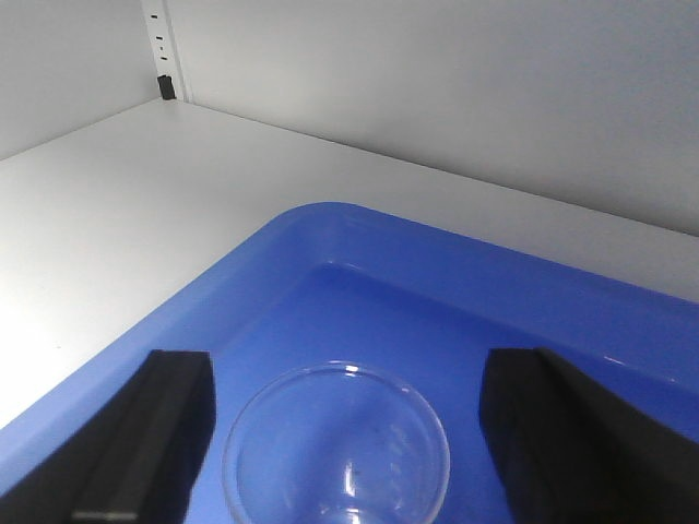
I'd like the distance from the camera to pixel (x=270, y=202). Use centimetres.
39.4
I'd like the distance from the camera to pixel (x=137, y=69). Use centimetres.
54.9
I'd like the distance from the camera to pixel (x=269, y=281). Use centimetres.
28.9
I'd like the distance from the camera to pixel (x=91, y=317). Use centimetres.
30.2
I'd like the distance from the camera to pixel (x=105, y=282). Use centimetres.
32.7
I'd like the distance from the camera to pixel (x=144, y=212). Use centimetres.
39.0
